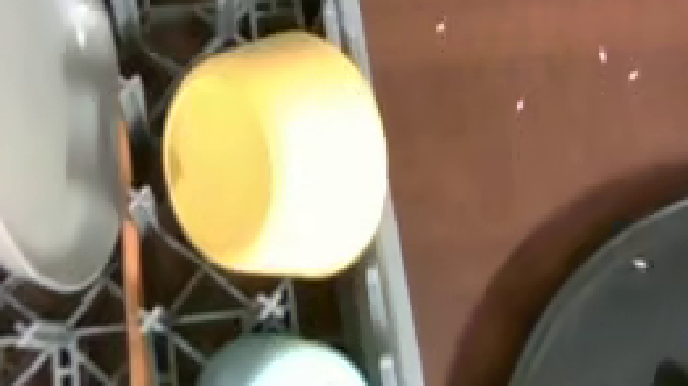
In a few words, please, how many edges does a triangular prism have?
Nine edges
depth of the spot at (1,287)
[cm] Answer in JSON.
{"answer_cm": 43.4}
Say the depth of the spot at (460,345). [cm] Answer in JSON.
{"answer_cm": 48.0}
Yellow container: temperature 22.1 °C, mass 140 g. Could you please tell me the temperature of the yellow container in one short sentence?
The temperature of the yellow container is 22.1 °C.
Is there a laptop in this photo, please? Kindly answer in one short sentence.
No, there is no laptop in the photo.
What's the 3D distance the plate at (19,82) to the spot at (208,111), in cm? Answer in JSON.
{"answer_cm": 9.1}
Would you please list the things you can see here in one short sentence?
I can see a yellow cup or bowl, a white dish, a pale rounded item, a thin orange-brown stick, a grey rack, a dark round object and a brown surface.
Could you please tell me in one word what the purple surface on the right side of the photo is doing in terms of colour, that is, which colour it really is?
Brown
